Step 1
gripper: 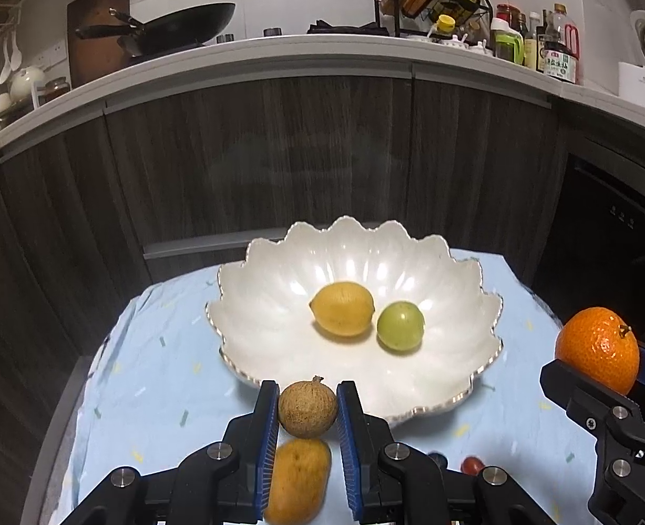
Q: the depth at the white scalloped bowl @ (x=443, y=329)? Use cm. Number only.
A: 33.2
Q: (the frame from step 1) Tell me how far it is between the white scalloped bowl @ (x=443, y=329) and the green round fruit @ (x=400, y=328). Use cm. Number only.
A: 6.8
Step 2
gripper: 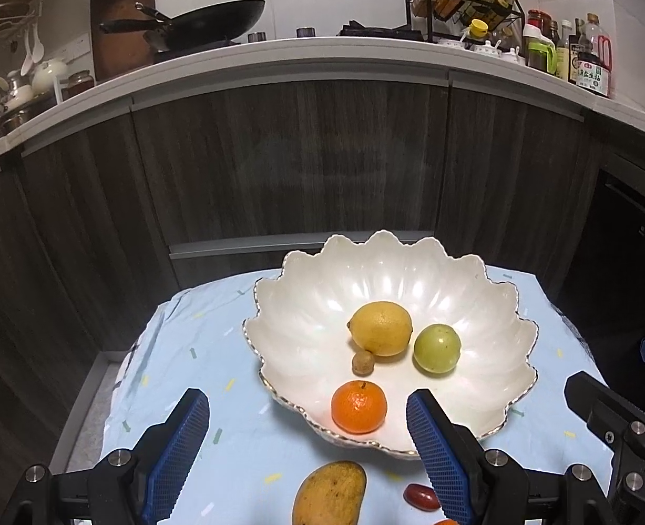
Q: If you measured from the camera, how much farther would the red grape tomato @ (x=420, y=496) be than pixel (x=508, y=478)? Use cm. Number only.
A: 13.3
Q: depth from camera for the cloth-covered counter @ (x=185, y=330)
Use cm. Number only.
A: 36.3
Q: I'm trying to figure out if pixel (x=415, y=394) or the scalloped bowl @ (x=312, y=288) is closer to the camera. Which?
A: pixel (x=415, y=394)
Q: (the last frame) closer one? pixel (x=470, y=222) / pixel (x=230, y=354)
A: pixel (x=230, y=354)
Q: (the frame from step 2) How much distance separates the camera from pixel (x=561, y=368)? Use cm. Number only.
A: 28.9
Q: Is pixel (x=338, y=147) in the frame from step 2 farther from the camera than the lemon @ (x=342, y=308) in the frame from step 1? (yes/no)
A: Yes.
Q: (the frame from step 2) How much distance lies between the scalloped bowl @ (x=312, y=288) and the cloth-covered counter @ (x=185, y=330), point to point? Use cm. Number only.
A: 16.3
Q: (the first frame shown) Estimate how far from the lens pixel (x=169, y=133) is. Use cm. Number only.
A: 53.5
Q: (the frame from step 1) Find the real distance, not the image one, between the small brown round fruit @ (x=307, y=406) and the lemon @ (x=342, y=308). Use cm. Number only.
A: 20.7
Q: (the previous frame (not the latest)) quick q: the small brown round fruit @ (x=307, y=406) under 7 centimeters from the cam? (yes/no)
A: No.
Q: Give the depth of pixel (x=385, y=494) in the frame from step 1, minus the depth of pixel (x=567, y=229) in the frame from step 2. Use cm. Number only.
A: -59.2
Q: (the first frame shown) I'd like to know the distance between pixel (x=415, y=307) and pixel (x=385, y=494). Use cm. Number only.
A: 26.2
